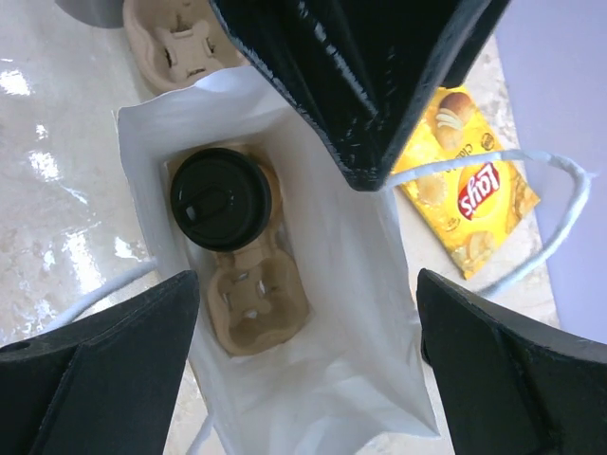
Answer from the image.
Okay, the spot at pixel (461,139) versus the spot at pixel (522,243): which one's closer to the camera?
The spot at pixel (461,139)
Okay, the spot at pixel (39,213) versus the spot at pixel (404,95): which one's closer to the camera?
The spot at pixel (404,95)
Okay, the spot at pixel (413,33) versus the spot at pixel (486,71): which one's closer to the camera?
The spot at pixel (413,33)
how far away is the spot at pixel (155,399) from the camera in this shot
4.2 inches
